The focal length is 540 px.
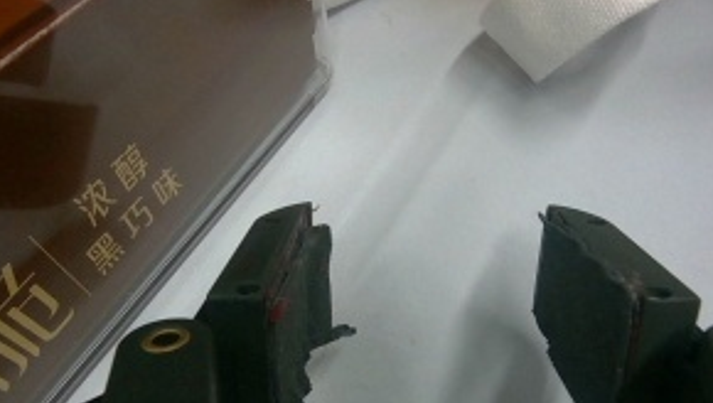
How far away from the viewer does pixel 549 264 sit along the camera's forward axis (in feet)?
0.284

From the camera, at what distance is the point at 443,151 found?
0.142 meters

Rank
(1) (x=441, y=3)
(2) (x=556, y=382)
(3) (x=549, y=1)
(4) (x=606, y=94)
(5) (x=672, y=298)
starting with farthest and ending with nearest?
(1) (x=441, y=3), (4) (x=606, y=94), (3) (x=549, y=1), (2) (x=556, y=382), (5) (x=672, y=298)

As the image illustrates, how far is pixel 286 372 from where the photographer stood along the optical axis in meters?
0.072

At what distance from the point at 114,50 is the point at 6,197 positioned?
1.12 inches

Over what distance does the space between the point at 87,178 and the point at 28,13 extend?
0.028 metres

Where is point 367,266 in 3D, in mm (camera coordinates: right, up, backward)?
(3, -15, -123)

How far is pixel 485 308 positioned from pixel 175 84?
78mm

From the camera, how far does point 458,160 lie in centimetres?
13.9

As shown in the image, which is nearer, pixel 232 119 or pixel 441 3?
pixel 232 119

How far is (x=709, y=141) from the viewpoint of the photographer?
138 millimetres

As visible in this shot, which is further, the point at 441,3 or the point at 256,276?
the point at 441,3

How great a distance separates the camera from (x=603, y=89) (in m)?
0.151

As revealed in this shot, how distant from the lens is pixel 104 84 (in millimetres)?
90

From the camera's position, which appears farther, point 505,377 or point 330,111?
point 330,111

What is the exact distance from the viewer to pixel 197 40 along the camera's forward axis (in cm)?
10.6

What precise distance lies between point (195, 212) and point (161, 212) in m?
0.011

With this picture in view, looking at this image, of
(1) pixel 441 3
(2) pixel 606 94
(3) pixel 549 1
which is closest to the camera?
(3) pixel 549 1

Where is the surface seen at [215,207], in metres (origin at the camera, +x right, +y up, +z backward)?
(-0.033, -0.002, -0.129)

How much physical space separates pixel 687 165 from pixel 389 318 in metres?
0.087

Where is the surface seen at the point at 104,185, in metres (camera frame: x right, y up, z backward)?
(-0.045, 0.003, -0.097)

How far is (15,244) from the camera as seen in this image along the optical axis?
8.5 cm

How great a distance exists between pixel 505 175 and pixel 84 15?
0.319 feet
